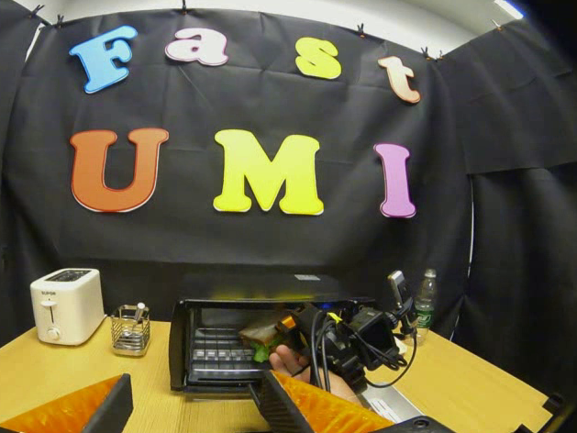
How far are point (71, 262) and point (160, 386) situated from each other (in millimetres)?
512

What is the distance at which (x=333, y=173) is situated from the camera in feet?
2.956

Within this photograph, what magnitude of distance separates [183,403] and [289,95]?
0.968 metres

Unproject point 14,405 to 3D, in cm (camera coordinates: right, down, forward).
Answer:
(-34.6, 28.7, 17.5)

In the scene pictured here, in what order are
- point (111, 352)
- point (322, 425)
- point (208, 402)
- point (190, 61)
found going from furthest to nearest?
point (190, 61)
point (111, 352)
point (208, 402)
point (322, 425)

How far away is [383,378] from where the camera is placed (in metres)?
0.455

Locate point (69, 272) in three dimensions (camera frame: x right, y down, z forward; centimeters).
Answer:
(-48.0, 13.1, 50.5)

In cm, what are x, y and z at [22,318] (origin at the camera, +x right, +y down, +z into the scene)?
(-77.9, 33.6, 55.3)

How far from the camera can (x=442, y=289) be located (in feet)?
3.023

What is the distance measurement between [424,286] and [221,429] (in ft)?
1.791

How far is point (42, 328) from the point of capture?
1.224ft

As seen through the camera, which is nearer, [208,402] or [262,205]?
[208,402]

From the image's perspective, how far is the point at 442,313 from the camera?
2.966 feet

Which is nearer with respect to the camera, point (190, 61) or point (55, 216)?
point (55, 216)

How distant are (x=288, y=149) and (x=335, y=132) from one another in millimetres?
195

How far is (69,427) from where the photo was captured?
55 mm

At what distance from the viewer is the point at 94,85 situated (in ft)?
2.293

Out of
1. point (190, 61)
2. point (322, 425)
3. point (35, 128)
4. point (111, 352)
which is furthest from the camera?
point (190, 61)

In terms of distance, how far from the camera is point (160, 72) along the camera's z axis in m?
0.776

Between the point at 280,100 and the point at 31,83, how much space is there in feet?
2.750

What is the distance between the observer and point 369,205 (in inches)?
35.48

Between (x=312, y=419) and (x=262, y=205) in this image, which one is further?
(x=262, y=205)

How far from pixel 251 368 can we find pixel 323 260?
47.8 centimetres
